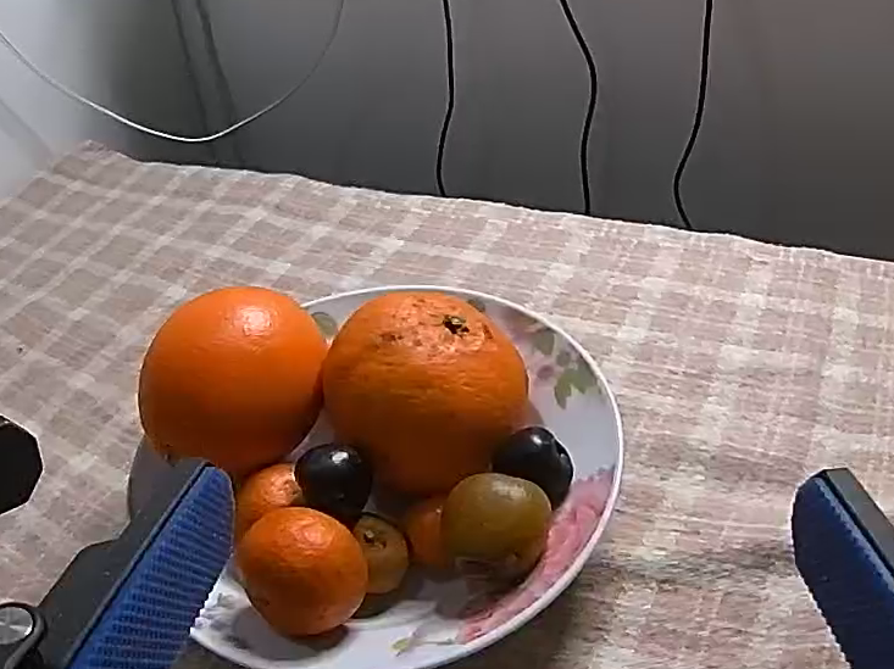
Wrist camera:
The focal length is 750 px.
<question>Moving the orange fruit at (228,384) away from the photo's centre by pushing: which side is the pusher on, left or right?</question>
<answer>right</answer>
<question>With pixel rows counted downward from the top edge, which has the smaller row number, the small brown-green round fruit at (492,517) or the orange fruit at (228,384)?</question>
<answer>the orange fruit</answer>
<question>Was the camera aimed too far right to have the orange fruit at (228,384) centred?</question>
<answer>yes</answer>
